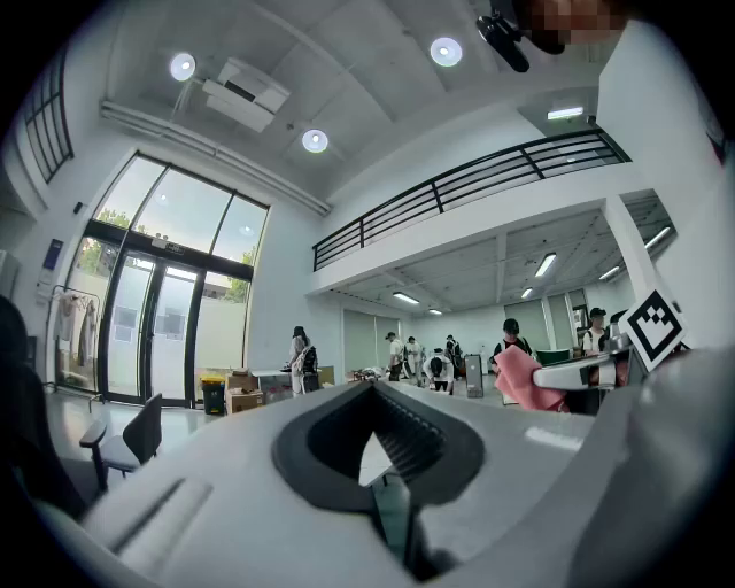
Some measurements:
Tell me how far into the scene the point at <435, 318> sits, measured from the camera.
Roughly 6399mm

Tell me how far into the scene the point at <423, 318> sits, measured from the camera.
Roughly 6690mm

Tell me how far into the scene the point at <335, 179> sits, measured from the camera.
Roughly 3859mm

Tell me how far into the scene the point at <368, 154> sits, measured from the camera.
Roughly 3308mm

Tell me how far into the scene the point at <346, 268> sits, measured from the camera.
Roughly 2998mm

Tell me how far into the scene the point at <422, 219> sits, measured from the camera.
Roughly 2468mm

